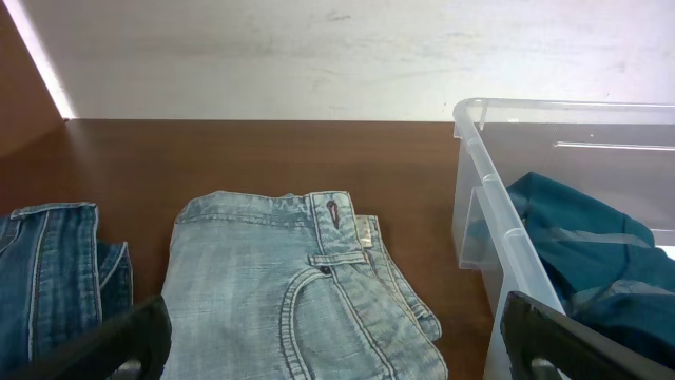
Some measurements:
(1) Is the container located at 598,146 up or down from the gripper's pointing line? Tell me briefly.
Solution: Go down.
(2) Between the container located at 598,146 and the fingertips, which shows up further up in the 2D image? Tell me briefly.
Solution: The container located at 598,146 is further up in the 2D image.
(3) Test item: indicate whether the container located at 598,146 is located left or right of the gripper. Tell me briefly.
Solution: Confirmed: right.
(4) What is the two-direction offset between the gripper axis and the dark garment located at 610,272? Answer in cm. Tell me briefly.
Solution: Shift 18.0 centimetres right and 7.5 centimetres down.
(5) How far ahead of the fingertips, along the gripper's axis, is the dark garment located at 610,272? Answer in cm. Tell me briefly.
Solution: Around 10.7 centimetres to go.
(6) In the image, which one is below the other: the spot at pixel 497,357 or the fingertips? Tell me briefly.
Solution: The spot at pixel 497,357 appears below the fingertips in the image.
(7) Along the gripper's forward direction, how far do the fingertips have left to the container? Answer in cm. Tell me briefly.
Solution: Roughly 23.5 centimetres ahead of the tips.
